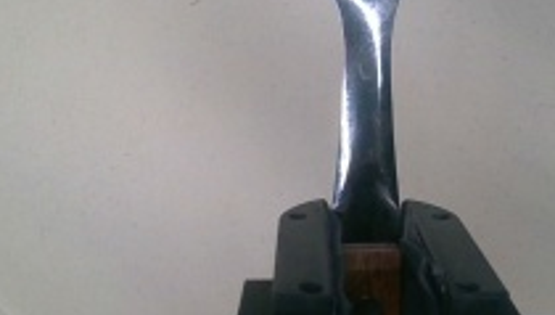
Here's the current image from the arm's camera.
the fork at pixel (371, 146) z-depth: 9.6 centimeters
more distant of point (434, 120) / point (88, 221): point (88, 221)
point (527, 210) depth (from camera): 16.6 centimeters
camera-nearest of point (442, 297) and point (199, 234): point (442, 297)
